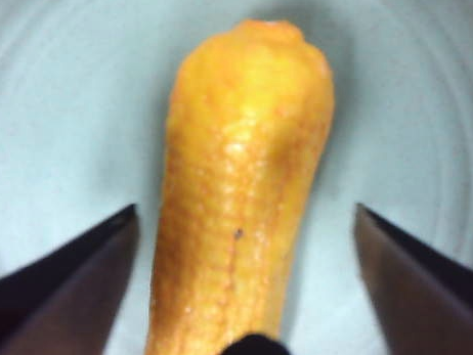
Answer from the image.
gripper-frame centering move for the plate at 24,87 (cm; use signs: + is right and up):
-6.9, 3.2
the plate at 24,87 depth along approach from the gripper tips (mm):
22
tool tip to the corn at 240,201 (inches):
1.0
